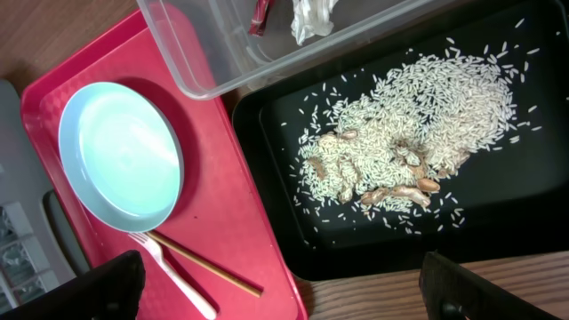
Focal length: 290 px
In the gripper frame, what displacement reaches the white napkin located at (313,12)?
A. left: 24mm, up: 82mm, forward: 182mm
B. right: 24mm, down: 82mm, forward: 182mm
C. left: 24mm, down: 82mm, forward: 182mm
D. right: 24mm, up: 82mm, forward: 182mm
D.
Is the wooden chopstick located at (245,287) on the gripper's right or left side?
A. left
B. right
A.
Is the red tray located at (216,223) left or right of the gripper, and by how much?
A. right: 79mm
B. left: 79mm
B.
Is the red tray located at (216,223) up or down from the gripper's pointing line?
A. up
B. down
B.
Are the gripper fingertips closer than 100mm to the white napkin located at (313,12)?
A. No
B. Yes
A.
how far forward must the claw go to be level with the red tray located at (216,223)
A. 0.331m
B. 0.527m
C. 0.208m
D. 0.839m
C.
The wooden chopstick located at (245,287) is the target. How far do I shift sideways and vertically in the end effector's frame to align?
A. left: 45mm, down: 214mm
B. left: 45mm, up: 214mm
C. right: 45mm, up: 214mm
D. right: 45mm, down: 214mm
A.
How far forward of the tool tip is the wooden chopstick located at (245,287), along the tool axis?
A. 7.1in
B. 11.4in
A.
